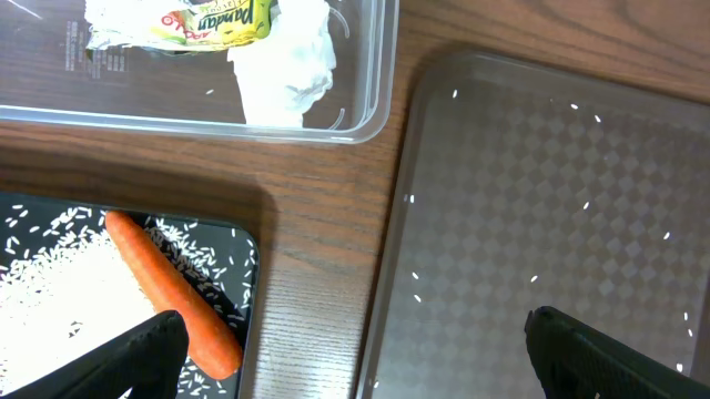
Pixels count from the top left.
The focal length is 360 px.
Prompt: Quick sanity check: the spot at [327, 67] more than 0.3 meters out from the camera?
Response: nope

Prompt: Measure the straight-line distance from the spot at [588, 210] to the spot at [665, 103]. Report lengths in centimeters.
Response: 11.1 centimeters

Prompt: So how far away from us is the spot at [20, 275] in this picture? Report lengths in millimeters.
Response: 254 millimeters

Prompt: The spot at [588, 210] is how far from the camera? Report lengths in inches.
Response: 11.6 inches

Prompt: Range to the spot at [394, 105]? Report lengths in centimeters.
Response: 28.0 centimeters

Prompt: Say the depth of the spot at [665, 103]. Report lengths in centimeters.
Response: 29.7 centimeters

